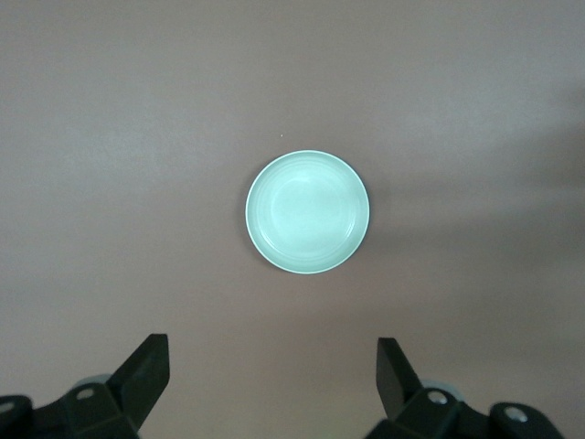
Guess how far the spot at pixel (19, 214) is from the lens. Its depth is about 53.6 cm.
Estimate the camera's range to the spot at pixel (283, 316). I'd say 56.0 cm.
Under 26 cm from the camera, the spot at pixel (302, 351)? no
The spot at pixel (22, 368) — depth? That's 57.5 cm.
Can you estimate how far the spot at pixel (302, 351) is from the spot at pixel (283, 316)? About 6.5 cm apart.
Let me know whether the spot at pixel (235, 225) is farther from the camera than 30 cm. yes
